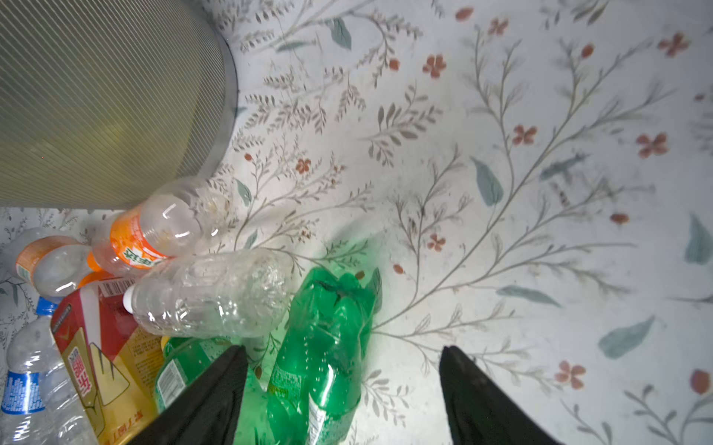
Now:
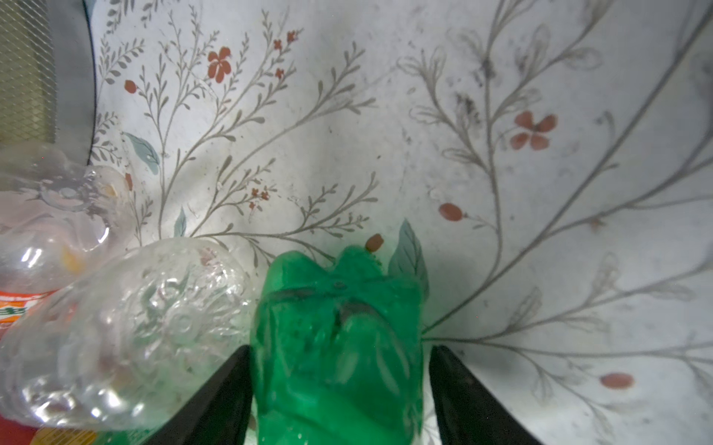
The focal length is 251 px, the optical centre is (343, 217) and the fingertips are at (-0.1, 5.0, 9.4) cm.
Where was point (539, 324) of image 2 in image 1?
[428, 333]
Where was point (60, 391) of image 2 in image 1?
[203, 306]
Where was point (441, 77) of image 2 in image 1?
[404, 208]
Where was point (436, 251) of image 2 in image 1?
[388, 286]
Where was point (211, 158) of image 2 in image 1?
[284, 208]
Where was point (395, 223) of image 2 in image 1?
[372, 267]
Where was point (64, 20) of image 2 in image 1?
[225, 116]
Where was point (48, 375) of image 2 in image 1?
[190, 297]
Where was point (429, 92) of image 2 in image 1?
[398, 213]
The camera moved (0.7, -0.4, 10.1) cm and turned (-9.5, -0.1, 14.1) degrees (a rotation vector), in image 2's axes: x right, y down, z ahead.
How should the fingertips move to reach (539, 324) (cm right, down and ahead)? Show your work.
Match in image 1: (428, 333)
Lens distortion: small
Corrected for the turn = (428, 333) rotated by (9.5, 0.1, -14.1) degrees = (443, 264)
Disparity in x = 443 - 539 = -96 px
Pixels from centre = 443 - 343 = 100 px
Depth = (focal length · move right - pixels from centre · move ahead) / disparity = (251 · 0.7 - 100 · 10.1) / (-96) = (175.7 - 1010) / (-96) = -834.3 / (-96) = 8.7 cm
Right of the camera ≈ 6.8 cm
Down from the camera ≈ 3.5 cm
From the fingertips = (right, down, depth) - fingertips = (6.8, 3.5, 8.7) - (-0.1, 5.0, 9.4) = (6.9, -1.5, -0.7) cm
Between the fingers? no
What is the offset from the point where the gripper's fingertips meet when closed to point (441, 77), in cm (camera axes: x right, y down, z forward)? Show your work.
Match in image 1: (404, 208)
Lens distortion: small, but non-square pixels can throw off triangulation
Depth ≈ 8.4 cm
Right of the camera ≈ 3.3 cm
Down from the camera ≈ -4.4 cm
From the fingertips = (right, down, depth) - fingertips = (3.3, -4.4, 8.4) - (-0.1, 5.0, 9.4) = (3.4, -9.4, -1.0) cm
Between the fingers? no
